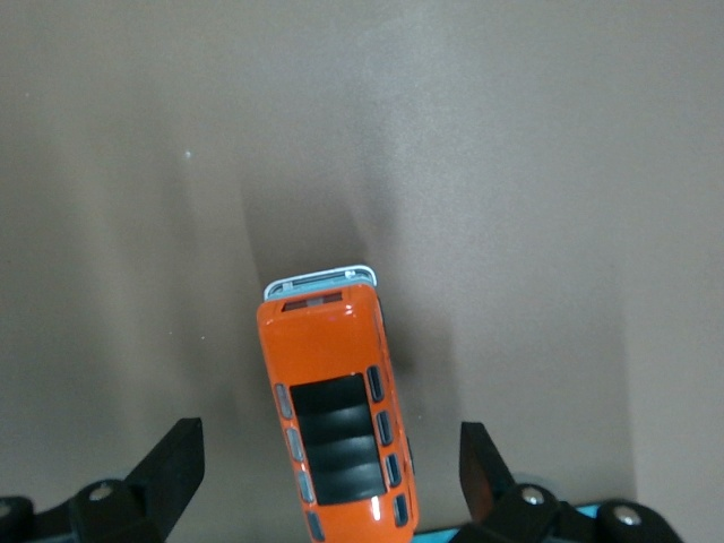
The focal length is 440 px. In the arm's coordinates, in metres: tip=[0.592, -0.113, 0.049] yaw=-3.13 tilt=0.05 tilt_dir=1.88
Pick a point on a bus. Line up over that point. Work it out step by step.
Bus: at (334, 411)
Where the gripper would land: (335, 432)
Error right in the image ~ 0.000 m
Error up in the image ~ 0.011 m
Image right, in the arm's axes = (cos(yaw), sin(yaw)) = (cos(-3.13), sin(-3.13)) = (-1.000, -0.012)
Image up, in the arm's axes = (-sin(yaw), cos(yaw)) = (0.012, -1.000)
Move = error right * image right + error up * image up = 0.000 * (-1.000, -0.012) + 0.011 * (0.012, -1.000) = (0.000, -0.011) m
New position = tip + move = (0.592, -0.113) + (0.000, -0.011) = (0.592, -0.124) m
Distance to move = sqrt(0.000**2 + (-0.011)**2) = 0.011 m
Lined up before moving (within 0.02 m)? 0.011 < 0.02, so yes
